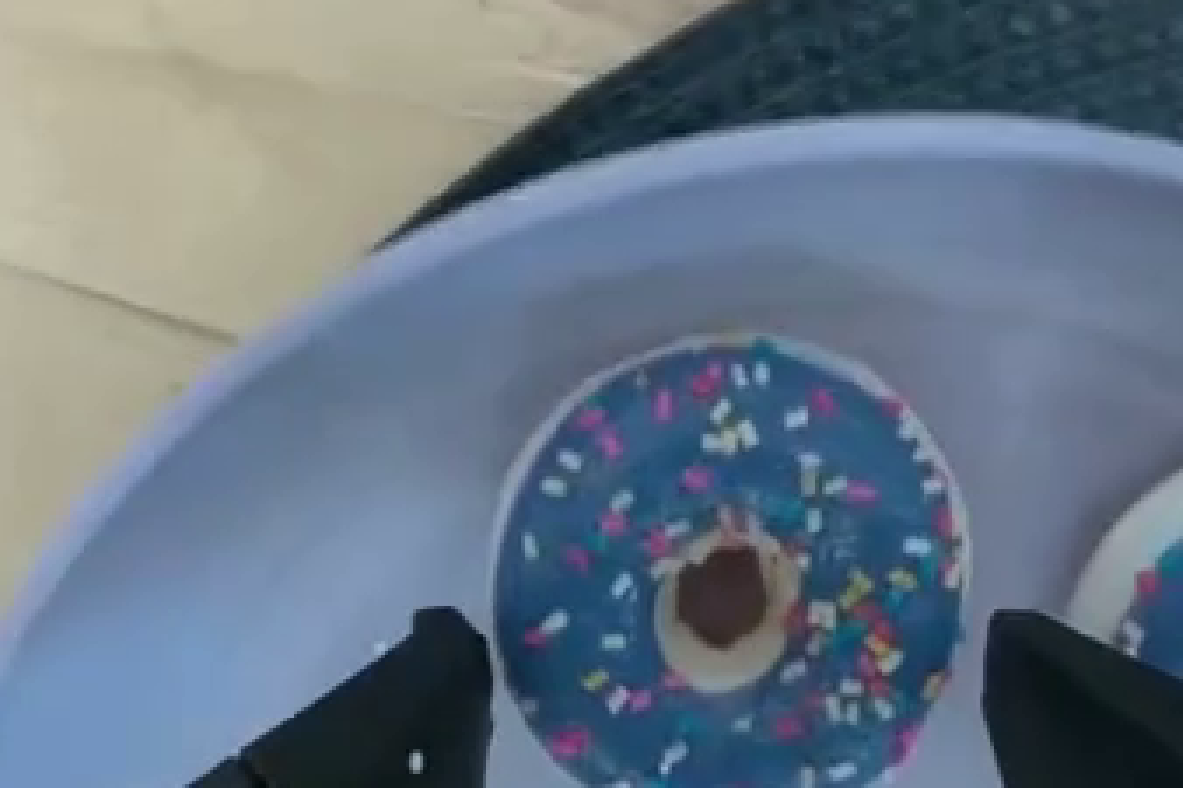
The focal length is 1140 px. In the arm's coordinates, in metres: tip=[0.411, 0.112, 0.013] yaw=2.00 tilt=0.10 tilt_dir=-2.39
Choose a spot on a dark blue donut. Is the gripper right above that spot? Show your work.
Dark blue donut: at (729, 583)
Going straight down, the gripper lands at: (738, 650)
Offset right in the picture: about -0.001 m
Offset up in the picture: about 0.008 m
Picture right, in the arm's axes = (cos(yaw), sin(yaw)) = (cos(2.00), sin(2.00)) = (-0.416, 0.909)
Picture up, in the arm's axes = (-sin(yaw), cos(yaw)) = (-0.909, -0.416)
Move = offset right * picture right + offset up * picture up = -0.001 * (-0.416, 0.909) + 0.008 * (-0.909, -0.416) = (-0.007, -0.004) m
Target = tip + move = (0.411, 0.112) + (-0.007, -0.004) = (0.404, 0.108) m
Distance to move = sqrt((-0.007)^2 + (-0.004)^2) = 0.008 m
Lined up (within 0.02 m)? 0.008 < 0.02, so yes
